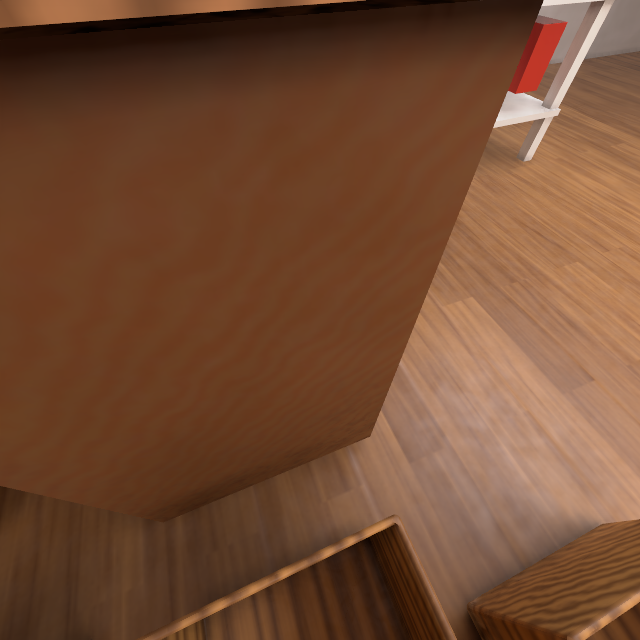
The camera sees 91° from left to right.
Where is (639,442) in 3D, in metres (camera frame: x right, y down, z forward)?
(0.921, 0.353, 0.895)

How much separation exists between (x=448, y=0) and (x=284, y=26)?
0.327ft

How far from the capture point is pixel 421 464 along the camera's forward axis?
33.95 inches

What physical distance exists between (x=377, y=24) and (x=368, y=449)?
2.953 ft

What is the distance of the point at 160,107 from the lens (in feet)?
0.521

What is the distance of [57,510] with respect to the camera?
0.800 m

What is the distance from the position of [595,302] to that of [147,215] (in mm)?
1568

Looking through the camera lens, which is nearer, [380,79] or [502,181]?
[380,79]

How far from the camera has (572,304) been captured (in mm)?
1212

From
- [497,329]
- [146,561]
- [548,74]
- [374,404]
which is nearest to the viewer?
[374,404]

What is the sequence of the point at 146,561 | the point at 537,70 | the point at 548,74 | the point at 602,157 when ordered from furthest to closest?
1. the point at 548,74
2. the point at 602,157
3. the point at 537,70
4. the point at 146,561

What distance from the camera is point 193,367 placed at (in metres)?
0.331

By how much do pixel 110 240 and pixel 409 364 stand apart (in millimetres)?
981

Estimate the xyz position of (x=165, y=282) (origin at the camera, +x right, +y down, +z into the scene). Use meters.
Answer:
(-0.119, -0.029, 0.239)

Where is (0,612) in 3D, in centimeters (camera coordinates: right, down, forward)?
(-70.2, 64.3, 68.3)

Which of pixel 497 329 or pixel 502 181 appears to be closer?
pixel 497 329

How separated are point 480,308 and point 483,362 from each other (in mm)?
247

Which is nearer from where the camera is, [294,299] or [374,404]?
[294,299]

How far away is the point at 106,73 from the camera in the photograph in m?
0.142

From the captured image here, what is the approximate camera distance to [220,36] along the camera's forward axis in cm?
14.7

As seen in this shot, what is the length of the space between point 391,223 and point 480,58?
0.395ft

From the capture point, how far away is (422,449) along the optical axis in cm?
88.7

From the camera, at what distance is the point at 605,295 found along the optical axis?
1.240m
